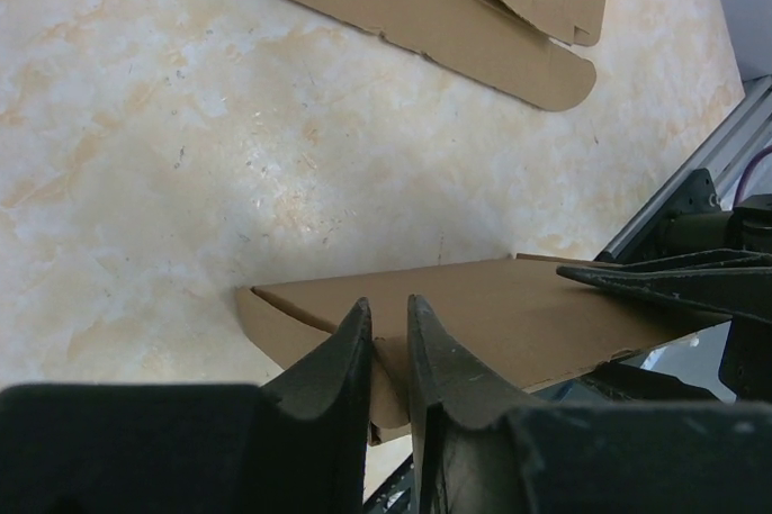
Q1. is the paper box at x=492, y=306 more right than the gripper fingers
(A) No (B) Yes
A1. B

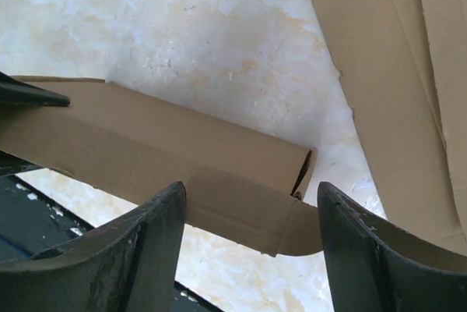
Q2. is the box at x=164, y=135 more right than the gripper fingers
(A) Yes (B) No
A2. B

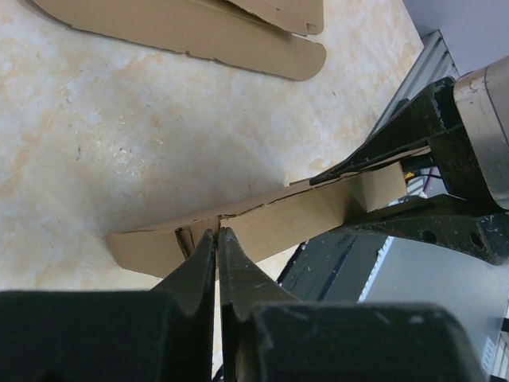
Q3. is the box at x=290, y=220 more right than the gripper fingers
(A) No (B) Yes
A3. B

